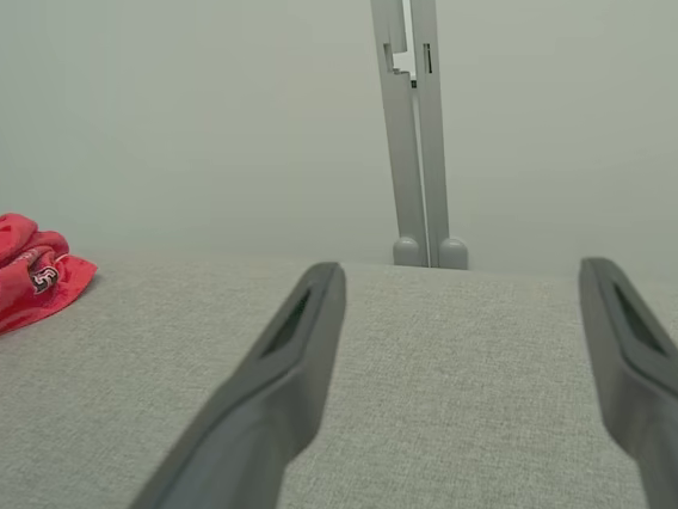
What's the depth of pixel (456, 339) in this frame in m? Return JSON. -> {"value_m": 0.376}
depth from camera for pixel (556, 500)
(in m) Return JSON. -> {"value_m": 0.255}
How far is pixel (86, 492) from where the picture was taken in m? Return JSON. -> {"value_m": 0.312}
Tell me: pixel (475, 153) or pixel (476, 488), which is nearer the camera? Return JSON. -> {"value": "pixel (476, 488)"}
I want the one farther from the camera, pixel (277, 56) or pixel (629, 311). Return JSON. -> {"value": "pixel (277, 56)"}
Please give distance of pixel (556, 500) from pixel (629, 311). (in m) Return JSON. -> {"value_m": 0.200}
